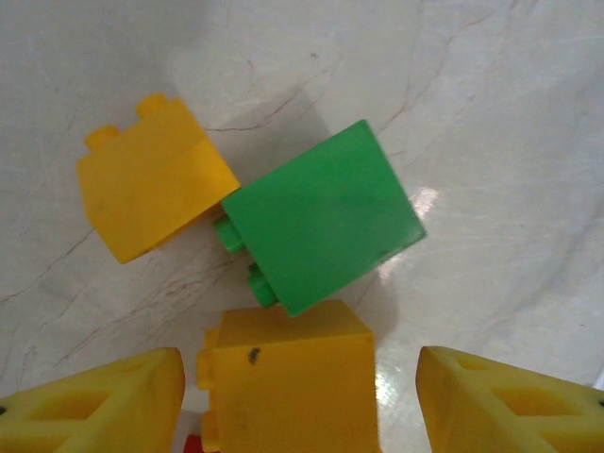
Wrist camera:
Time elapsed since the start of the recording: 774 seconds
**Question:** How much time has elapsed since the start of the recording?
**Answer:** The elapsed time is 774 seconds.

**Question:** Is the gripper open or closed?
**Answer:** The gripper is open.

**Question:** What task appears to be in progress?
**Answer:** Picking up toy bricks.

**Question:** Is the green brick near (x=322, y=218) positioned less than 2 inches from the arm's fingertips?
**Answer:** Yes

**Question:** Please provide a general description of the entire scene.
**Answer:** Several plastic toy bricks, including green and yellow-orange ones, rest on a pale, marble-like surface with faint reddish veins. Two yellow gripper fingers are visible at the lower left and lower right edges. A small portion of a red object also appears at the bottom of the view.

